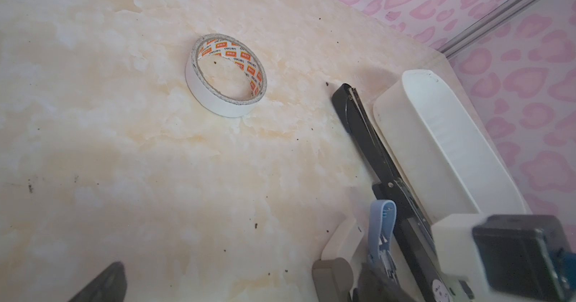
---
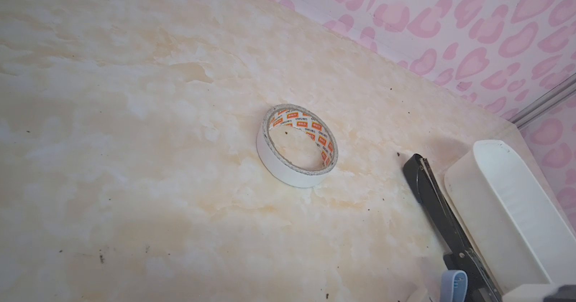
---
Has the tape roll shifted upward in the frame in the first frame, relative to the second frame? Yes
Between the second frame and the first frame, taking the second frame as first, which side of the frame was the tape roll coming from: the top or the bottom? The bottom
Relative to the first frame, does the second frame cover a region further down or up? Up
